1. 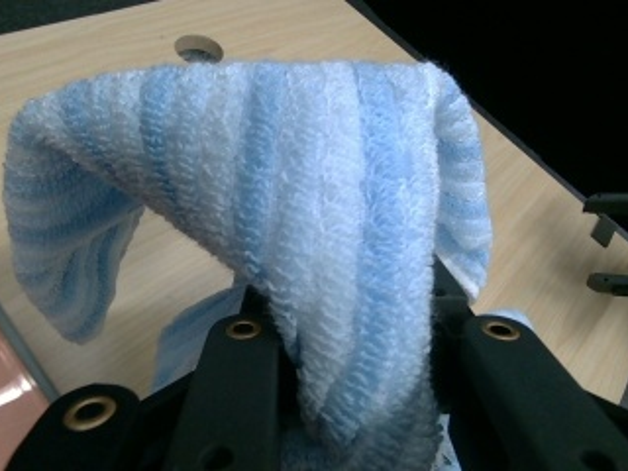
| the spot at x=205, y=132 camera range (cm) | 7 |
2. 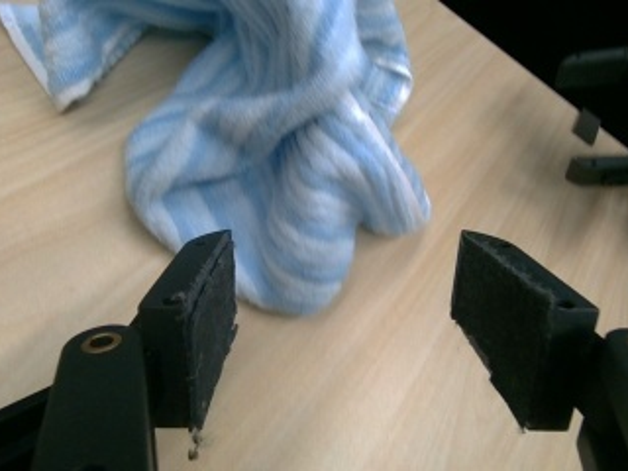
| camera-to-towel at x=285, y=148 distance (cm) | 17 |
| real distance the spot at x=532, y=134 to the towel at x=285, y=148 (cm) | 26 |
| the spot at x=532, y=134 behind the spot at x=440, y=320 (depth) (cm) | 13 |
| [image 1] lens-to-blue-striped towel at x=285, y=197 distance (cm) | 7 |
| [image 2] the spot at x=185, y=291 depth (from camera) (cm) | 7 |
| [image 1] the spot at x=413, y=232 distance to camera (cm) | 7 |
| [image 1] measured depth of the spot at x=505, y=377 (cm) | 6 |
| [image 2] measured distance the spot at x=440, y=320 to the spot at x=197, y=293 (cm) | 17 |
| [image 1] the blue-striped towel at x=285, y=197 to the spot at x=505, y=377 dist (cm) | 4 |
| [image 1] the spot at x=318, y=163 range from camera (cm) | 7 |
